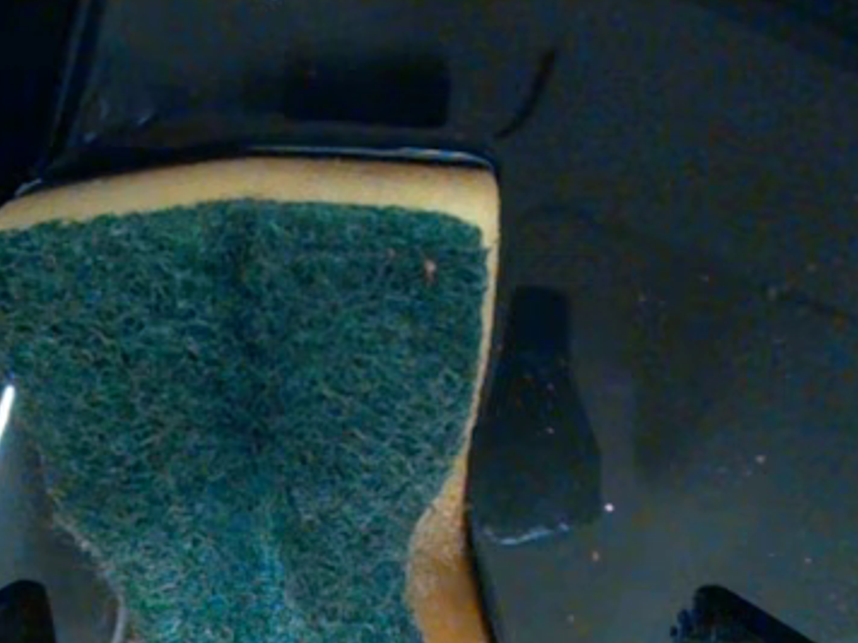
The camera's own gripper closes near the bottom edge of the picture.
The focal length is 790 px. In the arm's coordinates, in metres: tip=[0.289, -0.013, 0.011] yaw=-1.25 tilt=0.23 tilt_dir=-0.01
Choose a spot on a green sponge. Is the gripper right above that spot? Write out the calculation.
Green sponge: at (242, 470)
Where the gripper would land: (359, 627)
Gap right in the image ~ -0.014 m
Gap up in the image ~ 0.021 m
Image right, in the arm's axes = (cos(yaw), sin(yaw)) = (cos(-1.25), sin(-1.25)) = (0.315, -0.949)
Image up, in the arm's axes = (-sin(yaw), cos(yaw)) = (0.949, 0.315)
Move = gap right * image right + gap up * image up = -0.014 * (0.315, -0.949) + 0.021 * (0.949, 0.315) = (0.016, 0.020) m
New position = tip + move = (0.289, -0.013) + (0.016, 0.020) = (0.305, 0.007) m
Distance to move = sqrt(0.016**2 + 0.020**2) = 0.026 m
Lined up (within 0.02 m)? 0.026 >= 0.02, so no
